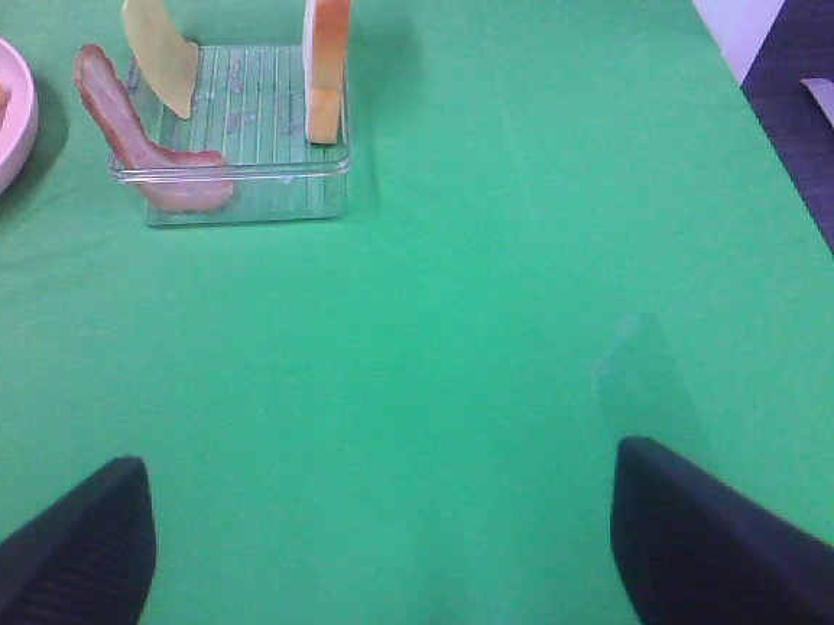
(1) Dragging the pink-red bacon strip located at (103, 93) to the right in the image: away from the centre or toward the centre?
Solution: Toward the centre.
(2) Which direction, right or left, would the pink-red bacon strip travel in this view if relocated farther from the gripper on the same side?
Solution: Left.
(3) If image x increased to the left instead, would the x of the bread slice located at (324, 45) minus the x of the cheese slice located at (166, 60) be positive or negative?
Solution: Negative.
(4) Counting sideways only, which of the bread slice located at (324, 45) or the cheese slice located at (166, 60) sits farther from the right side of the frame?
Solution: The cheese slice.
